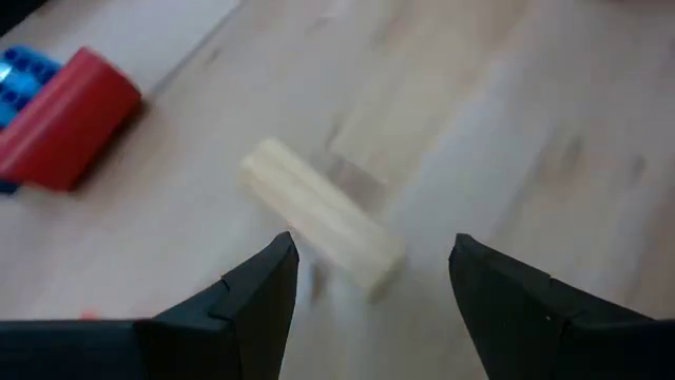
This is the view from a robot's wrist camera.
Is the gap between the fingertips and the tan bar-shaped block at (321,216) smaller than 0.018 metres? (yes/no)
Answer: No.
Is the gap between the fingertips and the red block at (66,118) smaller than 0.25 metres? (yes/no)
Answer: Yes.
